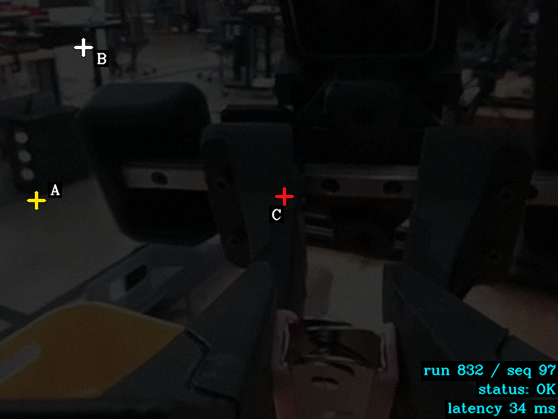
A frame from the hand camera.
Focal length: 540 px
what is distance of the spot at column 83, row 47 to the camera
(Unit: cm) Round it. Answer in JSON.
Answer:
{"value_cm": 410}
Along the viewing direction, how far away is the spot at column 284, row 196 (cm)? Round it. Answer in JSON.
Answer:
{"value_cm": 16}
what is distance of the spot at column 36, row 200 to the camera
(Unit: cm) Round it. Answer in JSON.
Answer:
{"value_cm": 331}
